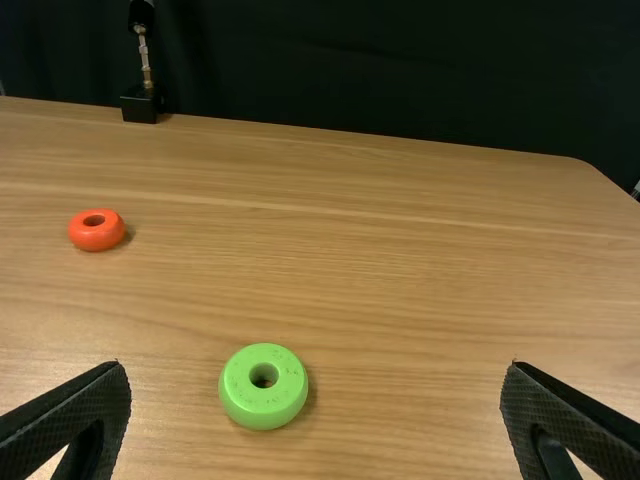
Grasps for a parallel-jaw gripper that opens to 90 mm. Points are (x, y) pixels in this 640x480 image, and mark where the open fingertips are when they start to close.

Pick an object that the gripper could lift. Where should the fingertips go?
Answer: [[201, 391], [323, 394]]

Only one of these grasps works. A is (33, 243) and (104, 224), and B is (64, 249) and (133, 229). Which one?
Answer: B

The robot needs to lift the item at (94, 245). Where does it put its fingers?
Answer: [[57, 245], [138, 228]]

